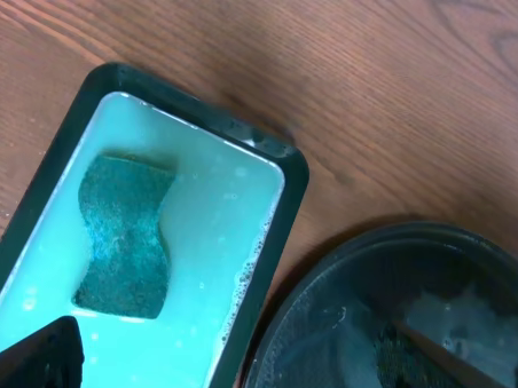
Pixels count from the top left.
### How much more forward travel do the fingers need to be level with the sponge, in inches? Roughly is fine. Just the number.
7

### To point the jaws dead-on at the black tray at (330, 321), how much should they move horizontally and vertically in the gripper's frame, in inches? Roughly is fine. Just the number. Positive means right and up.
(4, -6)

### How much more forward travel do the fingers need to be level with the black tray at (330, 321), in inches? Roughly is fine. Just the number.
7

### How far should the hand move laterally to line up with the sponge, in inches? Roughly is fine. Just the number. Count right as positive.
-3

